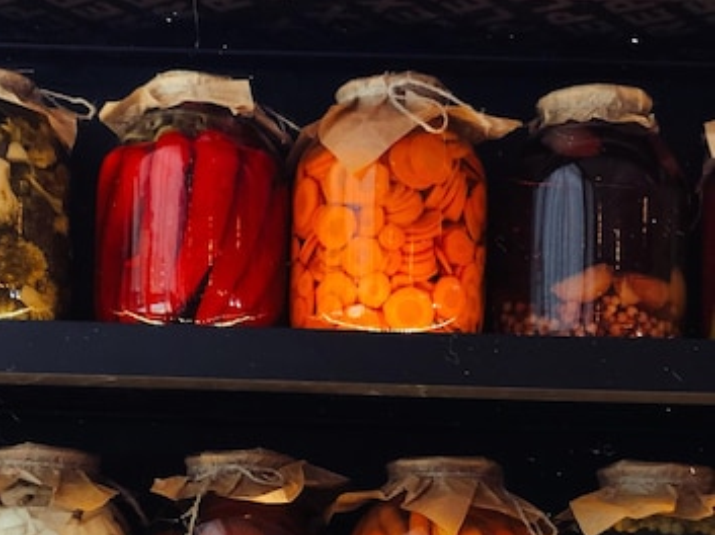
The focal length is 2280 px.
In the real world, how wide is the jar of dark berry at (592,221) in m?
0.15 metres.
